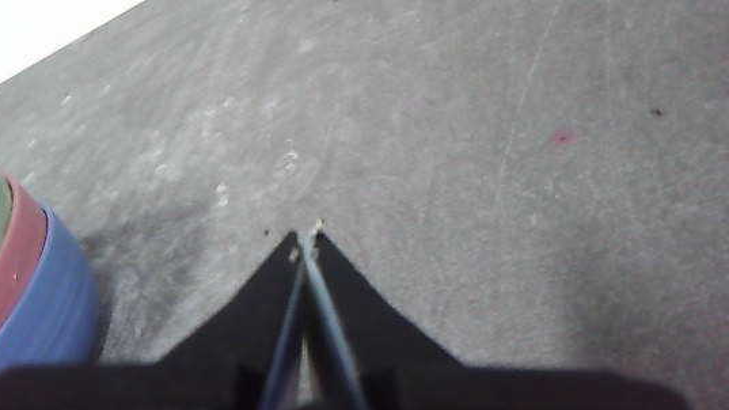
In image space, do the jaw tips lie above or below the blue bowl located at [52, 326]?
Above.
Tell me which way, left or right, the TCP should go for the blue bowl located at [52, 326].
Left.
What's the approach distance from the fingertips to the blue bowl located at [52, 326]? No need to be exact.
12 cm.
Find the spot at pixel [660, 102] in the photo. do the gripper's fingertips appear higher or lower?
Lower.
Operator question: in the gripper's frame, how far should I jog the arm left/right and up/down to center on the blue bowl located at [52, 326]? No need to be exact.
12 cm to the left and 12 cm down.
